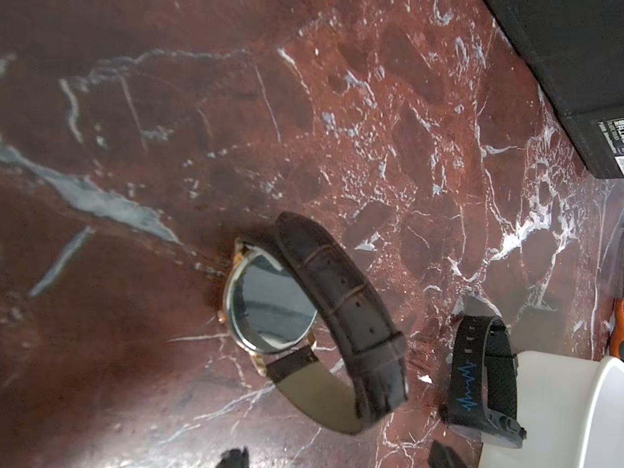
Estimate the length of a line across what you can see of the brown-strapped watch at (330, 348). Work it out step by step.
Physical size ≈ 6.8 cm
Edges: (242, 235), (383, 416)
Size in the image = √((383 − 242)² + (416 − 235)²) = 229 px
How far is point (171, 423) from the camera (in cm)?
11.6
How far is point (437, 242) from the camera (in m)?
0.204
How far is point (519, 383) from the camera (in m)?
0.252
